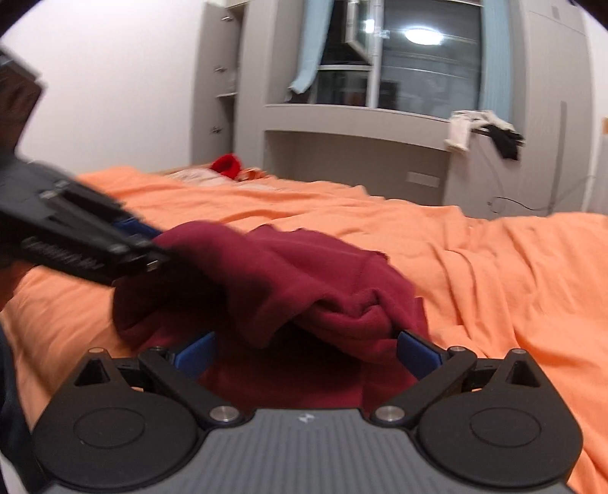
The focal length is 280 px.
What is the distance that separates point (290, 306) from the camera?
144mm

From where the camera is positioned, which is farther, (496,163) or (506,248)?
(496,163)

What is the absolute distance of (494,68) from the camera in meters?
1.43

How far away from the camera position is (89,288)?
0.800 feet

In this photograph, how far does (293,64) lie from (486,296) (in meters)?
2.50

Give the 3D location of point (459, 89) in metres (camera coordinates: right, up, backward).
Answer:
(1.380, 1.604, -1.931)

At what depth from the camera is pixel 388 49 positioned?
2.01 metres

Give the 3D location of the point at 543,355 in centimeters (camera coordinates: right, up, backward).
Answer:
(25.9, -9.9, -21.7)

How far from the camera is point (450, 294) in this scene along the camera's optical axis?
0.33m

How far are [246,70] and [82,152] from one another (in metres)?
1.40

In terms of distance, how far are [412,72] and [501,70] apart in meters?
0.88

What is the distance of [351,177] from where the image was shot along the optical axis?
2405 millimetres

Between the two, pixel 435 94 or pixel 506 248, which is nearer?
pixel 506 248

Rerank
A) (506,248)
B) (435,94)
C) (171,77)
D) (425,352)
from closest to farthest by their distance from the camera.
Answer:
(425,352), (506,248), (171,77), (435,94)

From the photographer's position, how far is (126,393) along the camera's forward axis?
2.23 inches

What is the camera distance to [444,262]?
0.37 m

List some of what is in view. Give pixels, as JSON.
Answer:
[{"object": "garment", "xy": [289, 274]}]

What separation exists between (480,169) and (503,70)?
1.03 m
